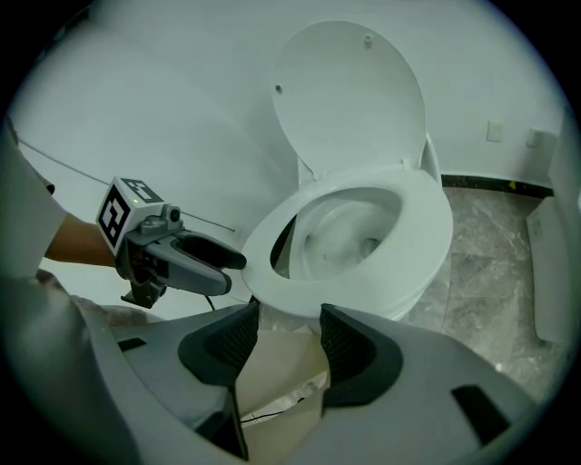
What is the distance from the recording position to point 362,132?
0.926 ft

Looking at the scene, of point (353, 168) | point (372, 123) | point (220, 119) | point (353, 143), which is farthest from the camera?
point (220, 119)

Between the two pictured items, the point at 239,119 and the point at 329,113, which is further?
the point at 239,119

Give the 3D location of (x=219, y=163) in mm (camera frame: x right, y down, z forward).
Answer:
(-412, -398, 680)

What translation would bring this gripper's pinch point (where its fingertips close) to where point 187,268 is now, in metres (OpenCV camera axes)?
(-0.090, -0.020, 0.001)

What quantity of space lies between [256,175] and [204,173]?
0.331m

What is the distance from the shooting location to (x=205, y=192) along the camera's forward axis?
654mm

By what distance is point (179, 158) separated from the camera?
0.528 metres

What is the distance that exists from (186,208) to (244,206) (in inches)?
13.30

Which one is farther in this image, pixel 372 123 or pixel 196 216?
pixel 196 216

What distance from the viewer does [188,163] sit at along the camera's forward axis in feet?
1.855

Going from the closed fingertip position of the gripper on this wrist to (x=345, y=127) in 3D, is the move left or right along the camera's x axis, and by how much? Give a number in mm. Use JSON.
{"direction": "right", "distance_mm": 150}

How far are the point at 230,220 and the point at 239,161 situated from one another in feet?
1.218

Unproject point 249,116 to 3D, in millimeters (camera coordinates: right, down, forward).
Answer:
(-253, -695, 657)

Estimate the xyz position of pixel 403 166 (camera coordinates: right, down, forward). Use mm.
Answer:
(284, -168, 270)

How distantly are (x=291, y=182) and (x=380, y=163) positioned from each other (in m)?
0.839

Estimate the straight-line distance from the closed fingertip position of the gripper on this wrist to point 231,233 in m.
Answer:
0.763

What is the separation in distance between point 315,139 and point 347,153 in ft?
0.341

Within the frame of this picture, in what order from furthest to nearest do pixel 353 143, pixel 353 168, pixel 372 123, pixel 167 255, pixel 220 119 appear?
pixel 220 119, pixel 353 168, pixel 353 143, pixel 372 123, pixel 167 255

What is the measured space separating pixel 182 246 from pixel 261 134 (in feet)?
2.908

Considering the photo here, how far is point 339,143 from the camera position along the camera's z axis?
1.120ft

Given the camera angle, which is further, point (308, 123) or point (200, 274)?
point (308, 123)

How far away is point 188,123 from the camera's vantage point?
0.513m

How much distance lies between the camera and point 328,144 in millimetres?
362

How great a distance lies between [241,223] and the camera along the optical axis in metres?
0.825

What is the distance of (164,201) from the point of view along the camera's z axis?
512 mm
